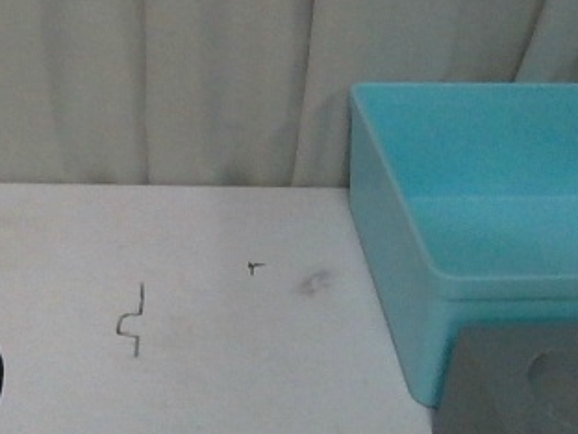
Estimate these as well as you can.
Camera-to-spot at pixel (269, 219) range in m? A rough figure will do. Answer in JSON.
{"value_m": 0.58}
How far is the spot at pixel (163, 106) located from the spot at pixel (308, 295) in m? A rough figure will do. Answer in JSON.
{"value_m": 0.18}
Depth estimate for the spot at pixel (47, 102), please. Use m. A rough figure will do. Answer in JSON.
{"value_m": 0.55}
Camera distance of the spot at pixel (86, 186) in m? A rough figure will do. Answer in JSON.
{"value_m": 0.61}
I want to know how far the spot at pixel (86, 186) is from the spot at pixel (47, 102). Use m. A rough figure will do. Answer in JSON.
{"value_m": 0.09}
